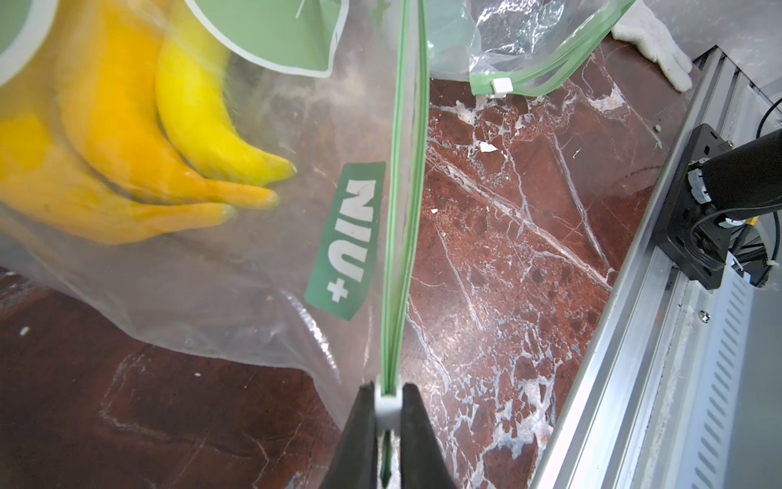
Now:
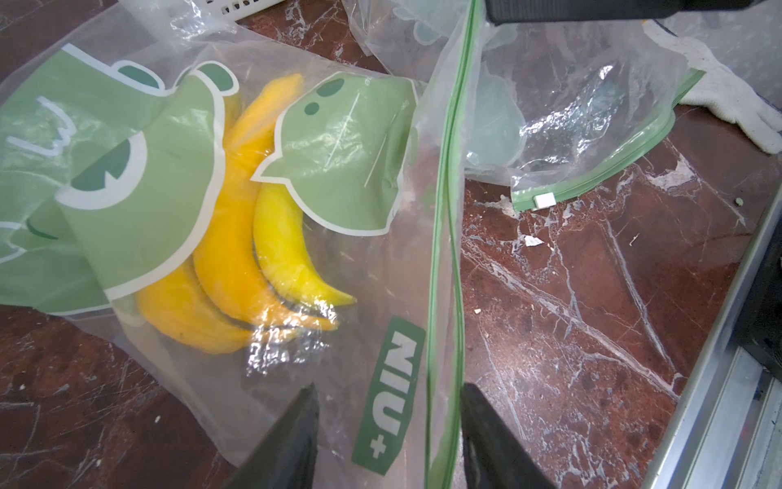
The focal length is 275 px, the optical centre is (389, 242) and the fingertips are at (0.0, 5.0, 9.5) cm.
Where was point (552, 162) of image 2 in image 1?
[508, 51]
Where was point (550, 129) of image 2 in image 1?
[508, 11]
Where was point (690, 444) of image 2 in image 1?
[620, 325]
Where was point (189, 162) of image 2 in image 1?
out of view
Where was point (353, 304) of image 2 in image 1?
[293, 176]
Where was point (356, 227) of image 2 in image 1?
[290, 64]
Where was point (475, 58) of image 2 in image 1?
out of view
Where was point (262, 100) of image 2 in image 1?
out of view
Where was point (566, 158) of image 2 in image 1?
[521, 48]
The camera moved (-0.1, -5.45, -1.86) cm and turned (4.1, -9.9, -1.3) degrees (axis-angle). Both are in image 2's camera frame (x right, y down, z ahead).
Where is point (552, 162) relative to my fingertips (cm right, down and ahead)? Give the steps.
Match in image 1: (508, 51)
Lens distortion: small
With the camera's turn undone = (508, 51) rotated by (-4.1, 9.9, 1.3) degrees = (567, 66)
Parallax in y = 66 − 162 = -96 px
Pixels from centre = 66 − 242 = -176 px
Depth = (focal length × move down − pixels from centre × move ahead) / parallax = (275 × (-5.45) − (-176) × (-1.86)) / (-96) = (-1498.75 − 327.36) / (-96) = -1826.11 / (-96) = 19.0 cm
Right of the camera ≈ 11.2 cm
Down from the camera ≈ -5.2 cm
From the fingertips = (right, down, depth) − fingertips = (11.2, -5.2, 19.0) − (0.0, 5.0, 9.5) = (11.2, -10.2, 9.5) cm
Between the fingers? no
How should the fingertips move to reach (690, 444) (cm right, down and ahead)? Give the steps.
Match in image 1: (620, 325)
Lens distortion: small, but non-square pixels can throw off triangulation
Estimated depth ≈ 19.3 cm
Right of the camera ≈ 21.2 cm
Down from the camera ≈ 13.3 cm
From the fingertips = (right, down, depth) − fingertips = (21.2, 13.3, 19.3) − (0.0, 5.0, 9.5) = (21.2, 8.3, 9.8) cm
Between the fingers? no
